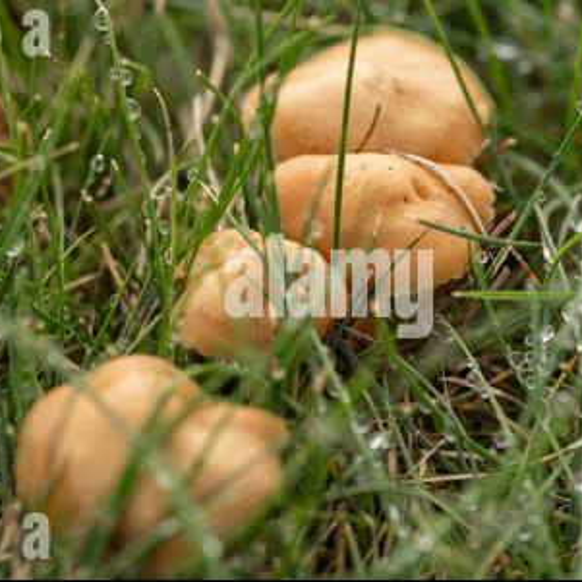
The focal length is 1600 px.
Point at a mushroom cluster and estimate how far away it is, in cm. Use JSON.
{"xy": [376, 213], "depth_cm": 28.7}
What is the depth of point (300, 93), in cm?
31.3
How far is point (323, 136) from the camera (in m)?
0.308
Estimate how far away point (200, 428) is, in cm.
24.0
